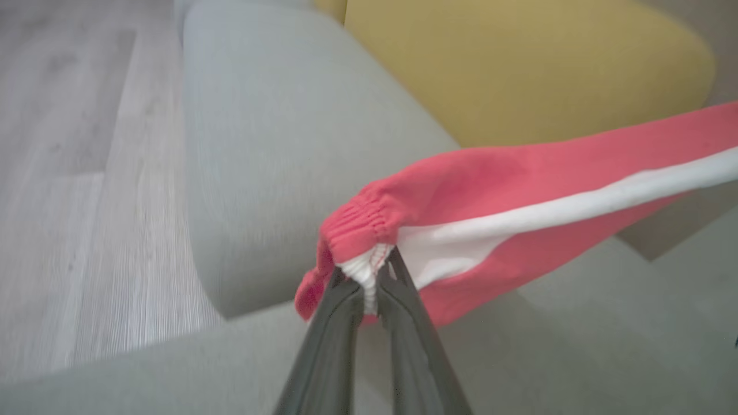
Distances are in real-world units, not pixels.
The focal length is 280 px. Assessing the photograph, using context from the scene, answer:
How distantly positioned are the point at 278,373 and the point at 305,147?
1.183ft

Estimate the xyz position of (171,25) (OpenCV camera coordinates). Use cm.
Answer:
(-117.1, -115.9, 160.5)

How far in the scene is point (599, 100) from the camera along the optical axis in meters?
0.45

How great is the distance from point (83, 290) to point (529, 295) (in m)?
0.88

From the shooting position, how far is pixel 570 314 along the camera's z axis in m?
0.37

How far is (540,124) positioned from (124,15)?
91.87 inches

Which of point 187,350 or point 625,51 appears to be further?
point 625,51

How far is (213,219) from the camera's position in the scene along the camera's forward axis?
1.312 ft

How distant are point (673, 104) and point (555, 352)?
44.9cm

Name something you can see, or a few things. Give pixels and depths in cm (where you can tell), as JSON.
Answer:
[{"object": "wood floor", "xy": [70, 201], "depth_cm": 72.6}, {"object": "red garment", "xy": [519, 189]}]

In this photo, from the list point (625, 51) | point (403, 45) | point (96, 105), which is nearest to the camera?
point (625, 51)

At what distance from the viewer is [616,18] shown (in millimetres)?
436

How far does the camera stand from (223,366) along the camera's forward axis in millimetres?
260

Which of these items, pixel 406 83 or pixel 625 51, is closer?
pixel 625 51

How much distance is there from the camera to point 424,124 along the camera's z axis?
0.68m

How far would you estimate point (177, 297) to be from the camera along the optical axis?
0.64m

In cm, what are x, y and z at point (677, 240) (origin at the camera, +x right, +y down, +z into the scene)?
(71.5, 4.8, 61.5)

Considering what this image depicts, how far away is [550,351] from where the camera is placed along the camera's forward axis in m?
0.32
